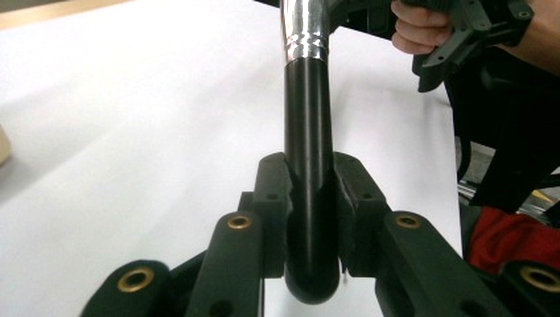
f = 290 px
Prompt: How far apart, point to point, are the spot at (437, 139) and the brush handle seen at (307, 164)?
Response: 271 mm

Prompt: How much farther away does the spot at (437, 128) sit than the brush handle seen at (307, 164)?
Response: 233 mm

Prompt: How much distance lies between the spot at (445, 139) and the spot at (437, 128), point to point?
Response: 18 mm

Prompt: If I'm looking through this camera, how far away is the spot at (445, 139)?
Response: 307 mm

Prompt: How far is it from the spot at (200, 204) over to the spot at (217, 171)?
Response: 33 mm

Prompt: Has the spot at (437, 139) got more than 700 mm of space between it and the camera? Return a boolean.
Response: False

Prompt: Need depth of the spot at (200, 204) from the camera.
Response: 195 mm

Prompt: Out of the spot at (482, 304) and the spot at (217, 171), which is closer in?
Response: The spot at (482, 304)

